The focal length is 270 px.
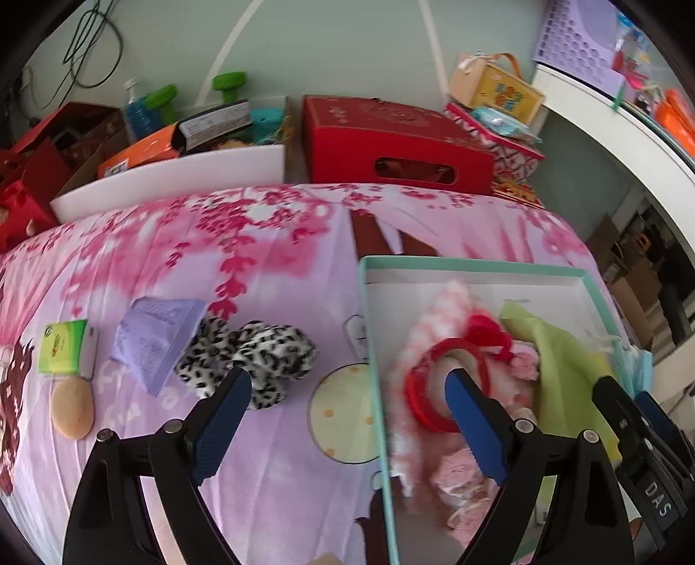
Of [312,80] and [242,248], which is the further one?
[312,80]

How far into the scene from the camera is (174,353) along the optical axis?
122 mm

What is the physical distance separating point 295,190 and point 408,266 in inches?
6.37

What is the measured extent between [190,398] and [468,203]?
0.367m

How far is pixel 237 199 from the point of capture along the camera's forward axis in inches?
10.24

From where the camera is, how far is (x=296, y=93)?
443 millimetres

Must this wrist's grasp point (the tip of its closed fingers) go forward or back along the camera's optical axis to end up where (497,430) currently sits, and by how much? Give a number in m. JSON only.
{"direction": "back", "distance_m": 0.064}

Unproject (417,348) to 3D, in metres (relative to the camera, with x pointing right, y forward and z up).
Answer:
(0.045, 0.162, -0.031)

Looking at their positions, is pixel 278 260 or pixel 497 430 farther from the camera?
pixel 278 260

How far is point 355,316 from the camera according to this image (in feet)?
0.652

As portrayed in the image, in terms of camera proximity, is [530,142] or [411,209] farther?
[530,142]

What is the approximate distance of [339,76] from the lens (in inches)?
16.80

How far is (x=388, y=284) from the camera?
214 millimetres

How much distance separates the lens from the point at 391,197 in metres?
0.291

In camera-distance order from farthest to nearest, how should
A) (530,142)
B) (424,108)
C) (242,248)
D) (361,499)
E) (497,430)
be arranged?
(424,108), (530,142), (242,248), (361,499), (497,430)

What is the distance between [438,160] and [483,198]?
0.333 ft

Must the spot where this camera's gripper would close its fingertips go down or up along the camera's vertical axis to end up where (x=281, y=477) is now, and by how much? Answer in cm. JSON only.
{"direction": "down", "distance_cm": 6.8}

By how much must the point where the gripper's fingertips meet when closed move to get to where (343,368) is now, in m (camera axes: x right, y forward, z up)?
(-0.001, 0.044, -0.011)

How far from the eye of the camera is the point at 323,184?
0.981 ft

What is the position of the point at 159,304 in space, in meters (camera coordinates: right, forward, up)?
(-0.120, 0.142, -0.003)

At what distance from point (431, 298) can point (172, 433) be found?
199 mm

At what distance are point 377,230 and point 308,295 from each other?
0.332 feet

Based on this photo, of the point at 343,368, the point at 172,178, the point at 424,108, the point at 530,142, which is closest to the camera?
the point at 343,368

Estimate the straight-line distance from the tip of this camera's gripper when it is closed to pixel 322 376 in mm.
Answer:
44

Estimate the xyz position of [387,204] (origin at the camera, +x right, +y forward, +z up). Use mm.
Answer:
(45, 280, 105)

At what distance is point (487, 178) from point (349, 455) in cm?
48.4

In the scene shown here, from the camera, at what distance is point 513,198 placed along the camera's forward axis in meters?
0.443
